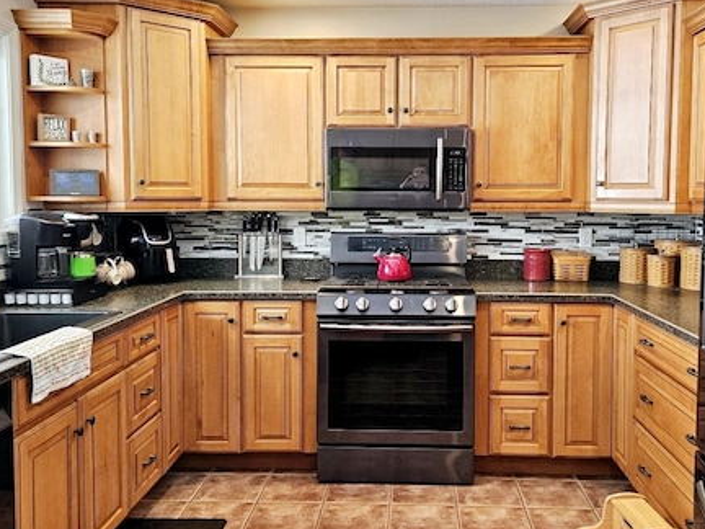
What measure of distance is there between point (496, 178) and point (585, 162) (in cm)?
48

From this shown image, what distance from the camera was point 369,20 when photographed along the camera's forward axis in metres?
3.42

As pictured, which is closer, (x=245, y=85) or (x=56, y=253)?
(x=56, y=253)

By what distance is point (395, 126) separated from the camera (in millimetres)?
3207

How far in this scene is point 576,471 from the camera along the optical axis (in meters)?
3.06

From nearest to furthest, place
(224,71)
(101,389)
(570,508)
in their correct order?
(101,389)
(570,508)
(224,71)

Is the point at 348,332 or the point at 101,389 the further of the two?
the point at 348,332

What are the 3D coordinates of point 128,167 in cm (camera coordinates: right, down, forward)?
(-108, -48, 301)

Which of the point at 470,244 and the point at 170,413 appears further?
the point at 470,244

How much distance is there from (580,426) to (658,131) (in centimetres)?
150

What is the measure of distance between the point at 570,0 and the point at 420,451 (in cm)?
254

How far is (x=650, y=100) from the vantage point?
9.13 ft

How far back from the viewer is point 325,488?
2.99 metres

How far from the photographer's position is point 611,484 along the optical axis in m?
2.96

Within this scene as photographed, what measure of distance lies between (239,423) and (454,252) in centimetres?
148

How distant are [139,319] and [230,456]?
994 millimetres

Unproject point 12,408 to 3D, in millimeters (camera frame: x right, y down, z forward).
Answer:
(-945, 400, 1792)

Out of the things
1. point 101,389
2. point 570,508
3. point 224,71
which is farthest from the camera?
point 224,71

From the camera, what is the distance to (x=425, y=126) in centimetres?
318

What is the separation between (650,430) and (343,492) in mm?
1422

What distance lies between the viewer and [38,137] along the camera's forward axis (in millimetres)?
2948

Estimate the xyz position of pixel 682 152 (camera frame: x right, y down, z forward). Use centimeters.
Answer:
(155, -52, 269)

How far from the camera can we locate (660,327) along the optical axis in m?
2.33
